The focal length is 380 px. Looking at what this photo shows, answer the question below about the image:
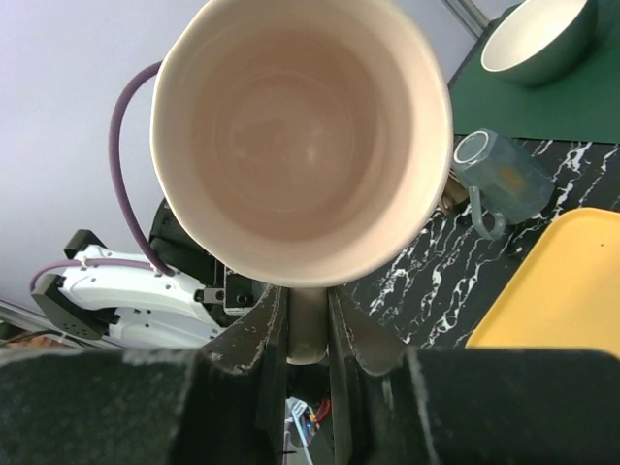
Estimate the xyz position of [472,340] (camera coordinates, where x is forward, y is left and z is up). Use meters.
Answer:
(0.428, -0.185, -0.123)

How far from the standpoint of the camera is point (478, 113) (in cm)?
66.6

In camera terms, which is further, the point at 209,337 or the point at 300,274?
the point at 209,337

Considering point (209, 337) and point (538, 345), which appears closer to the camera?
point (538, 345)

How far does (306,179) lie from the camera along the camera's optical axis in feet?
0.48

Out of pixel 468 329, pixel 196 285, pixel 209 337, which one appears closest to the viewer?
pixel 196 285

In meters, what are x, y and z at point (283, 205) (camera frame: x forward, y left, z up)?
(0.147, 0.010, 0.010)

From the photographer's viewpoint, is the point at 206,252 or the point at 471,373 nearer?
the point at 471,373

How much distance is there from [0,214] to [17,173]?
81 mm

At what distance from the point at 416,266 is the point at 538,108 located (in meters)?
0.29

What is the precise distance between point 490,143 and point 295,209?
36.3 centimetres

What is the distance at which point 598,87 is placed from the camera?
48.2 cm

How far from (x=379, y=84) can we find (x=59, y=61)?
0.73 meters

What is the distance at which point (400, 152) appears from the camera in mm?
124

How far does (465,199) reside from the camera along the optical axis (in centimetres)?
57.9

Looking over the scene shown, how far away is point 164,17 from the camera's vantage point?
667 millimetres

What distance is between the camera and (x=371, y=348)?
79 millimetres

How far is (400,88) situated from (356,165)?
3.4 centimetres

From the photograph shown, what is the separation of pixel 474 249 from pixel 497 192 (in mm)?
97

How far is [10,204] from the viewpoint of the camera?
2.220 ft

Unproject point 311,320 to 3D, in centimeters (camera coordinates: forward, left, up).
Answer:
(13.2, -0.1, -3.1)

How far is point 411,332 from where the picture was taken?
52.7 centimetres

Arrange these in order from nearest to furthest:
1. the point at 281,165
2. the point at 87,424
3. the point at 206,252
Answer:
the point at 87,424 < the point at 281,165 < the point at 206,252
